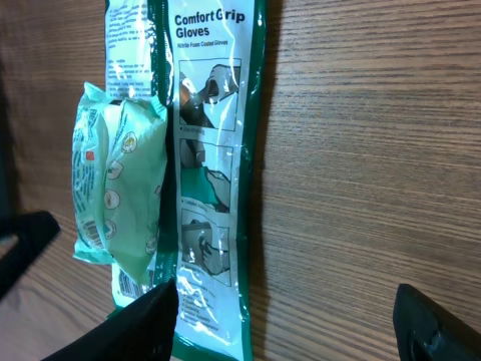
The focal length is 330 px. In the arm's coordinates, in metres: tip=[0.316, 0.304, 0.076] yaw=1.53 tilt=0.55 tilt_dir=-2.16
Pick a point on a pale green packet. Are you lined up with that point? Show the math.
Pale green packet: pixel (120, 126)
Spot straight below the gripper: (361, 224)
Gap right in the picture: about -0.136 m
Gap up in the picture: about 0.050 m
Picture right, in the arm's axes = (cos(yaw), sin(yaw)) = (cos(1.53), sin(1.53)) = (0.041, 0.999)
Picture up, in the arm's axes = (-sin(yaw), cos(yaw)) = (-0.999, 0.041)
Move = gap right * picture right + gap up * picture up = -0.136 * (0.041, 0.999) + 0.050 * (-0.999, 0.041) = (-0.056, -0.134) m
New position = tip + move = (0.316, 0.304) + (-0.056, -0.134) = (0.260, 0.170) m
Length of the move = sqrt((-0.056)^2 + (-0.134)^2) = 0.145 m
Lined up (within 0.02 m)? 0.145 >= 0.02, so no
